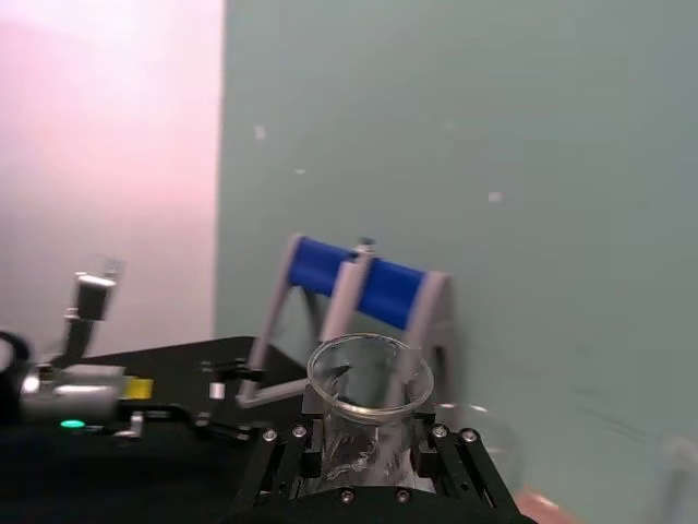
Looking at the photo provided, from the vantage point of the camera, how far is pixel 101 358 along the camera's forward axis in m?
0.768

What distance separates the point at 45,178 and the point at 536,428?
1.031 meters

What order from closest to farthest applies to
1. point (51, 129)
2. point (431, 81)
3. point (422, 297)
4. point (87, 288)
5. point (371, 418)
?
point (371, 418)
point (87, 288)
point (422, 297)
point (431, 81)
point (51, 129)

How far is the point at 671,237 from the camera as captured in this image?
0.365 metres

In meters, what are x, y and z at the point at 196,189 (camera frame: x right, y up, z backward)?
(-0.380, 0.186, -1.090)

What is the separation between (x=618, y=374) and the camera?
0.401 m

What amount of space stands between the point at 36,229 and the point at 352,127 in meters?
0.739

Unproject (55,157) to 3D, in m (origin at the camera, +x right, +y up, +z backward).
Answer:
(-0.627, 0.225, -0.916)

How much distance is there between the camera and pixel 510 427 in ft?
1.592

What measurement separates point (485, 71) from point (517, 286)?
0.255m

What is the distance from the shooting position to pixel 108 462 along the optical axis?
1.661 ft

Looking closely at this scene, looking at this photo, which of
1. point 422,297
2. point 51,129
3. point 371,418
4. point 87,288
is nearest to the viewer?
point 371,418

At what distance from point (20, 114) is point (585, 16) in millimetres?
1009

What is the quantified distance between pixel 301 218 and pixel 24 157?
0.604m

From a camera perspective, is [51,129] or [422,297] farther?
[51,129]

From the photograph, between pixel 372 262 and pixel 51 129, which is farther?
pixel 51 129

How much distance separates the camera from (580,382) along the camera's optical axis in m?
0.429

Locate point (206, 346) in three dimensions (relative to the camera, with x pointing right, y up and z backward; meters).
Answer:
(-0.283, -0.171, -0.870)

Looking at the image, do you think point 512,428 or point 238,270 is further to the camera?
point 238,270

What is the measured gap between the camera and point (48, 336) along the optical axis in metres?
0.990

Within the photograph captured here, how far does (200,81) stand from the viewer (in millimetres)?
1034

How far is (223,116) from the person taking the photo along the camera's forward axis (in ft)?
3.568

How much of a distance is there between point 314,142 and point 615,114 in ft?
1.650
